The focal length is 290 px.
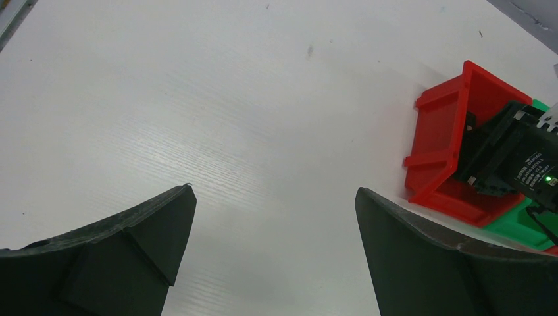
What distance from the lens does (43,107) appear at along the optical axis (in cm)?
25.8

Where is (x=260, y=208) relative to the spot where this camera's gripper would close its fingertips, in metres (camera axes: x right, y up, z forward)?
(-0.019, -0.035, 0.162)

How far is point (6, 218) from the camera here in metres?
0.24

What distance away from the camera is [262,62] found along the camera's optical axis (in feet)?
1.10

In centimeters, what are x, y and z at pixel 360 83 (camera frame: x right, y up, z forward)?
(10.2, 10.2, 37.7)

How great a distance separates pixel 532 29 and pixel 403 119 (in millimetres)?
371

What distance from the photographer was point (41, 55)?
263mm

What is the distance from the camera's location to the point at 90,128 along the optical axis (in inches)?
10.57

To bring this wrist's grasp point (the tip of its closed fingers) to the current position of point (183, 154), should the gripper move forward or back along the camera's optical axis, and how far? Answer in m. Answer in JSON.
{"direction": "forward", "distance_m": 0.143}

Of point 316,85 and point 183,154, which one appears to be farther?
point 316,85

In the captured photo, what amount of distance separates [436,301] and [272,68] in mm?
309

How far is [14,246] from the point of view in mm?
239

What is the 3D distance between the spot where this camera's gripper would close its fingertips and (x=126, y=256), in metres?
0.08

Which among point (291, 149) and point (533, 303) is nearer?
point (533, 303)

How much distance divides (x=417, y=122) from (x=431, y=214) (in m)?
0.13

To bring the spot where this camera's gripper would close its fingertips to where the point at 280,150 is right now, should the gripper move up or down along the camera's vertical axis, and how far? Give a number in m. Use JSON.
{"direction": "up", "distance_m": 0.029}

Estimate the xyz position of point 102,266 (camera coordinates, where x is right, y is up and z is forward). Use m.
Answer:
(-0.048, -0.028, 0.075)

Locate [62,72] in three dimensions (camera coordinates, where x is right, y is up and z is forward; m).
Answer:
(-0.208, 0.084, 0.267)

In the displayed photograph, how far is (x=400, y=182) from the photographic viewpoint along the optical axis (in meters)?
0.38

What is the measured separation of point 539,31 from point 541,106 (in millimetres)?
264

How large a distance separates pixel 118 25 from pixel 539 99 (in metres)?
0.66

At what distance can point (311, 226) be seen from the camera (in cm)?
32.8

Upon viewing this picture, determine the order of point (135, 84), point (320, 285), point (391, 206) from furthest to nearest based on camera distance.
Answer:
point (320, 285) > point (135, 84) > point (391, 206)

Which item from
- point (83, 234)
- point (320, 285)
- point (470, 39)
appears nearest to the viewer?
point (83, 234)

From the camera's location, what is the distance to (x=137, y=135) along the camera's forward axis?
281 millimetres

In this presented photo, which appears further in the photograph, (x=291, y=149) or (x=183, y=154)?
(x=291, y=149)

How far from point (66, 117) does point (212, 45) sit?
0.16 meters
